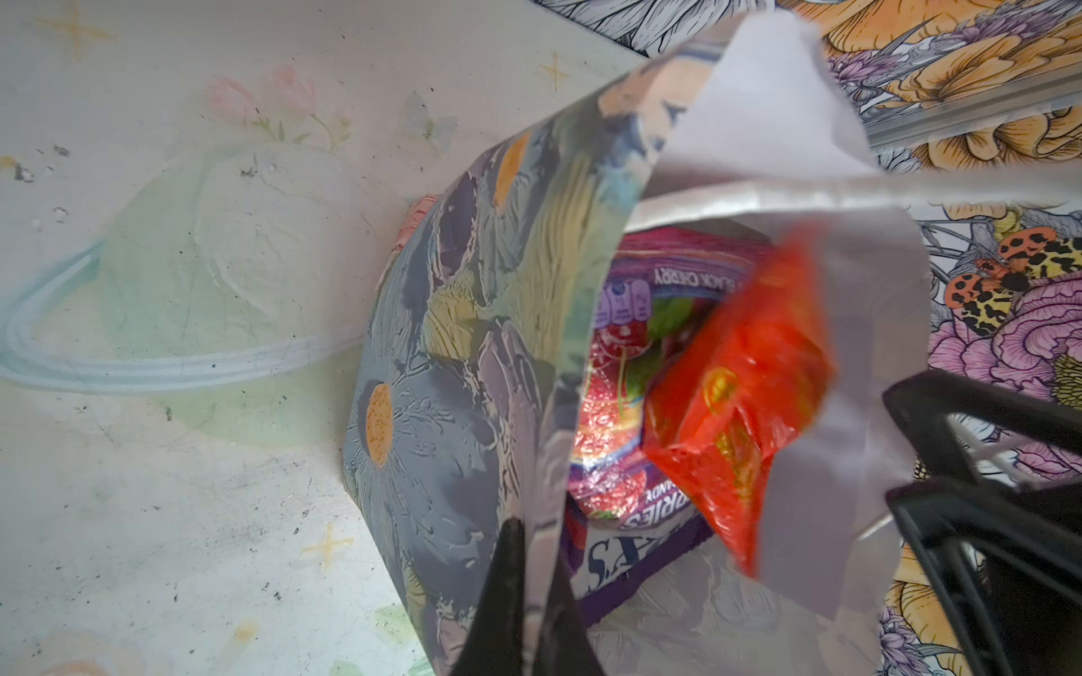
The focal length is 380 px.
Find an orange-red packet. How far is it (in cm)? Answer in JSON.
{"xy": [736, 409], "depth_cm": 14.5}
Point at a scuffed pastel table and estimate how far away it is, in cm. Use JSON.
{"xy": [176, 468], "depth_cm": 22.7}
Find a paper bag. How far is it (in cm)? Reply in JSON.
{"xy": [446, 361], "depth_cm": 13.5}
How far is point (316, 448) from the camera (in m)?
0.265
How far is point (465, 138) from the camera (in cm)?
30.9
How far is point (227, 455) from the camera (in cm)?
23.9
